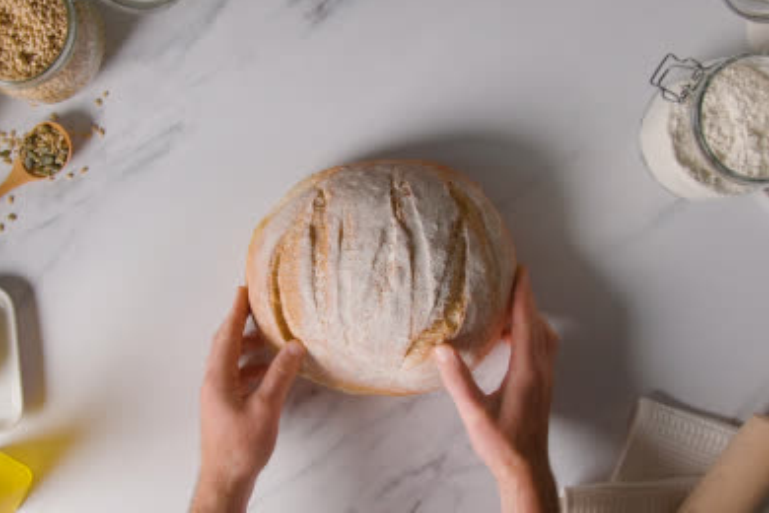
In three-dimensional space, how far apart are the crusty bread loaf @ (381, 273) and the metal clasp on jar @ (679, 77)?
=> 31.6 cm.
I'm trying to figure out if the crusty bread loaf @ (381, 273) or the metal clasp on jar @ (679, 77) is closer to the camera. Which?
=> The crusty bread loaf.
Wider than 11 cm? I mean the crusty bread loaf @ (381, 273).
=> Yep.
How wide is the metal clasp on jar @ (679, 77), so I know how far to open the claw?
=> 4.0 cm.
